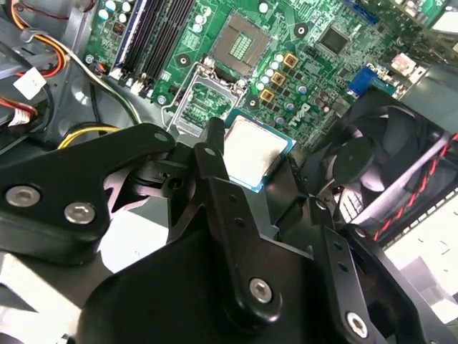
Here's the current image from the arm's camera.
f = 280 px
### How wide is the dark square socket near (241, 44) where the fingers would close on it?
4.0 cm

### Which is the more faraway one, the black fan near (372, 168) or the cpu near (255, 150)?
the black fan

### Not the pixel distance, the real one: how far is the black fan near (372, 168) from the dark square socket near (241, 44)?
15.1 cm

